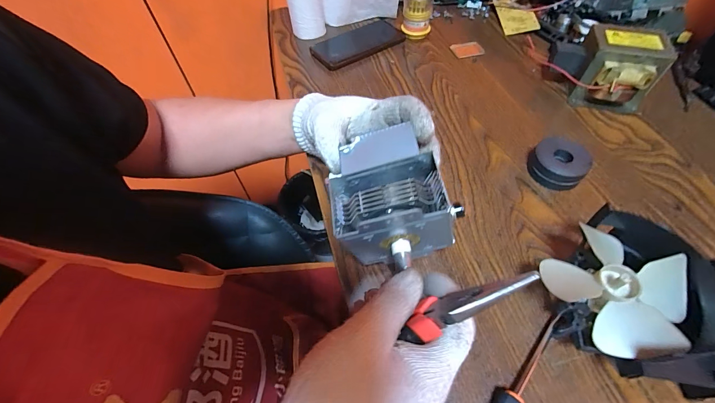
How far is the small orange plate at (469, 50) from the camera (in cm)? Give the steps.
Edge pixels: (452, 52), (482, 48)
True size ~ 5.4 cm
Size in pixels = sqrt((482 - 452)**2 + (52 - 48)**2) = 30 px
Focal length ~ 320 px
Depth = focal length * true size / size in pixels = 320 * 5.4 / 30 = 57.6 cm
